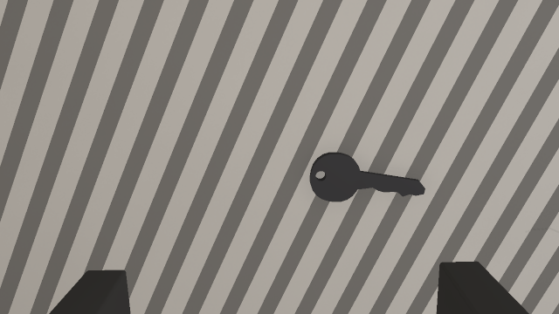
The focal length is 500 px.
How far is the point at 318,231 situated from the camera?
0.201 meters

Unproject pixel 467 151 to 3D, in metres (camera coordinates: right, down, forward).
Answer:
(0.073, -0.002, 0.194)

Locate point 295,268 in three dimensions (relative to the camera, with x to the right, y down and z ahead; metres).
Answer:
(0.007, 0.046, 0.205)

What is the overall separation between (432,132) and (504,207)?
44mm

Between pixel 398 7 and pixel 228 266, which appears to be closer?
pixel 398 7

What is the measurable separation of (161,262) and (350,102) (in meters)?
0.099

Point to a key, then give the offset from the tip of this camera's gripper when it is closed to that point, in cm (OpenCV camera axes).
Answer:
(353, 179), offset (2.7, -2.8, 6.9)

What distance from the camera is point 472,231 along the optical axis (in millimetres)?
203

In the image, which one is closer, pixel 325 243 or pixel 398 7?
pixel 398 7

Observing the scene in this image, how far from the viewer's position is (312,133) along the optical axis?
0.625ft

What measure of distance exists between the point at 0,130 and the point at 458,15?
17.4 cm

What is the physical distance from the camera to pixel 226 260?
0.203 m

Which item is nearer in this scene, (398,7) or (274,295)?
(398,7)

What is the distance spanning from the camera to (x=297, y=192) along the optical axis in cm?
19.6

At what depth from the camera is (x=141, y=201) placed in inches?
7.71

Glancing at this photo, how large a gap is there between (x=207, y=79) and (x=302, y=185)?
0.179ft

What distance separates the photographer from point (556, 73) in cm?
18.7

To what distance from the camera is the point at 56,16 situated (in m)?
0.177
